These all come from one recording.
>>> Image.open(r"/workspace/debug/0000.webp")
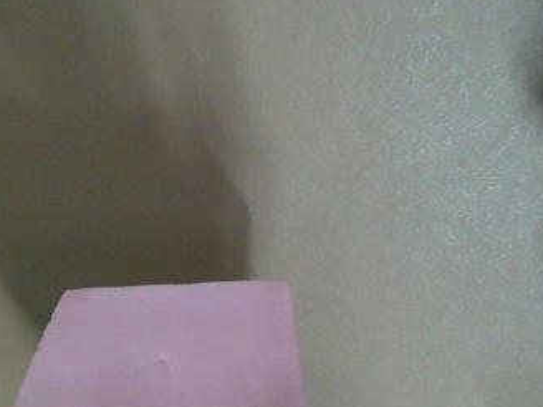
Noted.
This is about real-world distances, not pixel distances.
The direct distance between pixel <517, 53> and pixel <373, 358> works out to 4.2 inches.
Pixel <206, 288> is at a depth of 6.4 inches.
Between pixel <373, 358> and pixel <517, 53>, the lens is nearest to pixel <517, 53>.
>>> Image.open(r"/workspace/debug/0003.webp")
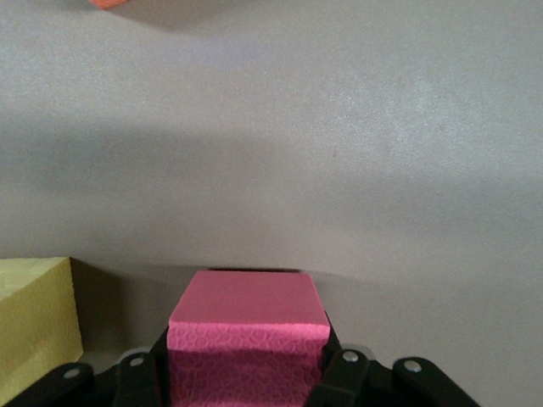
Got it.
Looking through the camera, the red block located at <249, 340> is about 4.7 inches away.
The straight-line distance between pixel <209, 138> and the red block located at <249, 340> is 3.9 inches.
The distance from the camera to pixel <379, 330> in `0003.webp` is 7.7 inches.
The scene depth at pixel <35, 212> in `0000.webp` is 7.7 inches.
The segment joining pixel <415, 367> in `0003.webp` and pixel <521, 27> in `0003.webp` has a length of 6.8 inches.
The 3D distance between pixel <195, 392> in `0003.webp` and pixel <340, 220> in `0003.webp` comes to 4.2 inches.
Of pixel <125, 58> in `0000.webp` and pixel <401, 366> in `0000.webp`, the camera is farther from pixel <401, 366> in `0000.webp`.
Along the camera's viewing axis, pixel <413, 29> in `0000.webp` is 7.1 inches out.
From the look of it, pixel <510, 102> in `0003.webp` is 6.7 inches from the camera.
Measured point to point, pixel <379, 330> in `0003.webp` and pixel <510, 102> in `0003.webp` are 5.7 inches apart.
